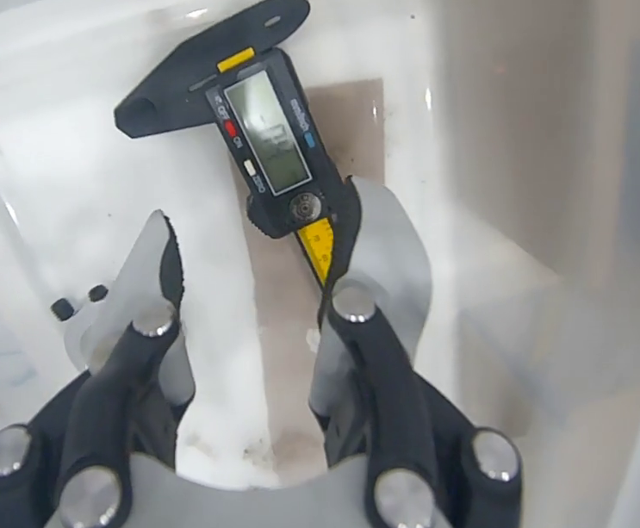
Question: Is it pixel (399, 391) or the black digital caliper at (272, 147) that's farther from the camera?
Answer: The black digital caliper at (272, 147).

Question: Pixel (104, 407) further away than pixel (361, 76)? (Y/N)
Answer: N.

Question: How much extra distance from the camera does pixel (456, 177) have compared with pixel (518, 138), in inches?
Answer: 1.6 inches.

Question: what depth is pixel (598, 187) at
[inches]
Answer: 4.0 inches.

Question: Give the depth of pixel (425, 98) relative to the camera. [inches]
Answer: 5.9 inches.

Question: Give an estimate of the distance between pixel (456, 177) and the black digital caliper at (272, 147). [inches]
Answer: 3.3 inches.

